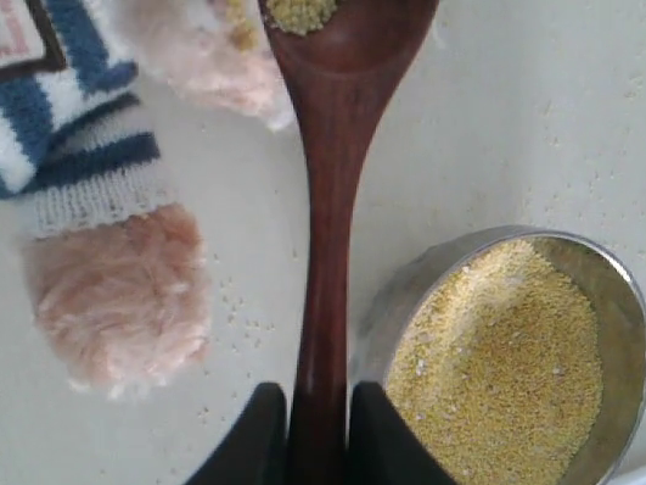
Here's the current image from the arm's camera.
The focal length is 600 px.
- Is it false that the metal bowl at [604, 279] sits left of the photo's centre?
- yes
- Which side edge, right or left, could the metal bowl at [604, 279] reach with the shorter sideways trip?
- right
